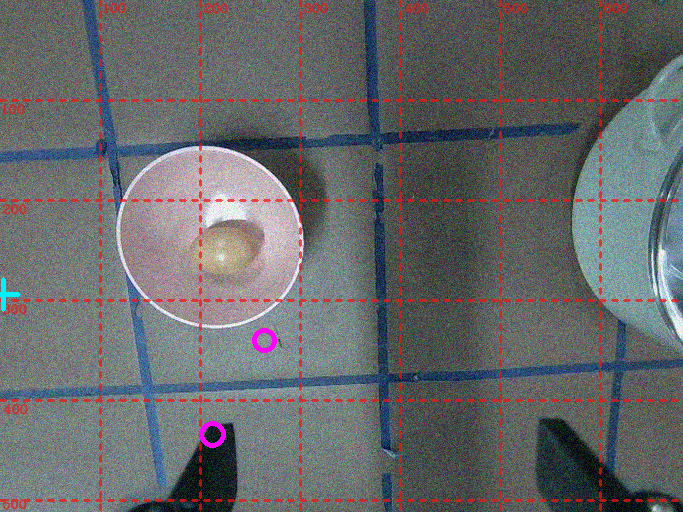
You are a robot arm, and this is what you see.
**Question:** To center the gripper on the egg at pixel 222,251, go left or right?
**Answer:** left

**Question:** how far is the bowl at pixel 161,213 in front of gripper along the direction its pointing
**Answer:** 11.1 inches

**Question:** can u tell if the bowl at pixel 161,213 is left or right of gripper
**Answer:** left

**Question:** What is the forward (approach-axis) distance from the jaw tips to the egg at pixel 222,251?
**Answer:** 10.7 inches

